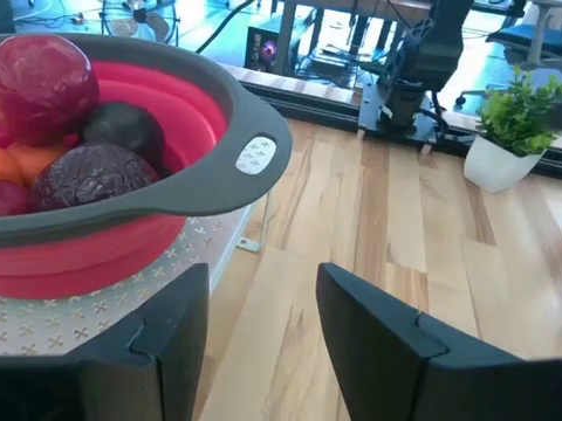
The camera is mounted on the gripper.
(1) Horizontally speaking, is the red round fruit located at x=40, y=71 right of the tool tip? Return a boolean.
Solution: false
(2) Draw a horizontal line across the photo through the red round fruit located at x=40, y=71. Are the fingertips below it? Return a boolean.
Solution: true
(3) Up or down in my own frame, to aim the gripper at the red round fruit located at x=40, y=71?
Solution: up
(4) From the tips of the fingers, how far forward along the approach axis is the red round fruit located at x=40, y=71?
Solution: 0.112 meters
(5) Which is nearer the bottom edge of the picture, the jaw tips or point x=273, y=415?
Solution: point x=273, y=415
